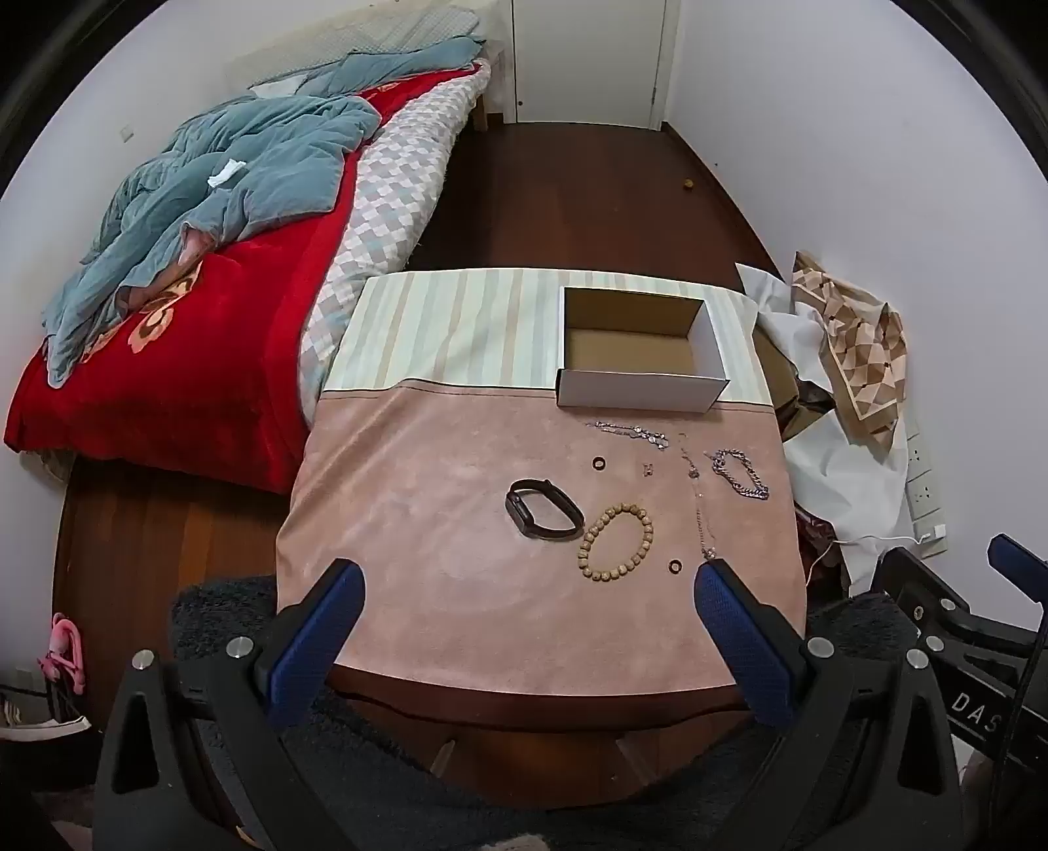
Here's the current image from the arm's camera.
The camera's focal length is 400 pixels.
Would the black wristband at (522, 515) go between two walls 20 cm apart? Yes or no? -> yes
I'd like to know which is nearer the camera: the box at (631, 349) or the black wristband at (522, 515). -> the black wristband
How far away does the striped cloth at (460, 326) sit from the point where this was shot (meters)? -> 0.496 m
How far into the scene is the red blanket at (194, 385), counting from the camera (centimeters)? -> 44.0 cm
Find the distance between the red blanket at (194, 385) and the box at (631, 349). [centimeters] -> 62.5 cm
